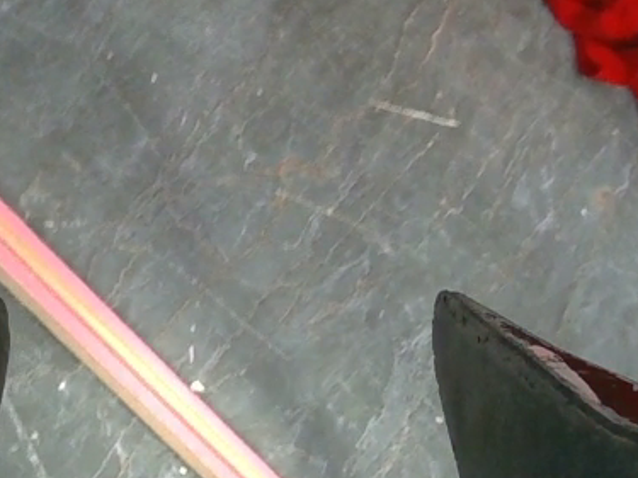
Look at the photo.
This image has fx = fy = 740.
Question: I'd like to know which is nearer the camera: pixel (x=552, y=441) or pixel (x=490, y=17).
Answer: pixel (x=552, y=441)

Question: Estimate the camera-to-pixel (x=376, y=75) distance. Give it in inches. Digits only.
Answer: 18.2

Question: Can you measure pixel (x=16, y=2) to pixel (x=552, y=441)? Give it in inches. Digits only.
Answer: 13.4

